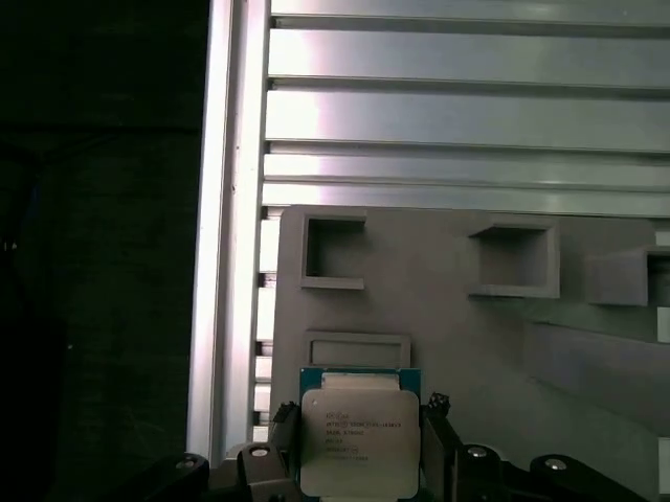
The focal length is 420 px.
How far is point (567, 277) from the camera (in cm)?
23.6
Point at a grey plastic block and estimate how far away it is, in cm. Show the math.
Position in the image: (327, 349)
Edge pixels: (305, 348), (410, 350)
Size in pixels = sqrt((410 - 305)**2 + (350 - 348)**2) = 105 px
Real size ~ 5.6 cm
Depth = focal length * real size / size in pixels = 420 * 5.6 / 105 = 22.4 cm
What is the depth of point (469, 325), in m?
0.23
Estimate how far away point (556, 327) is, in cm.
20.5
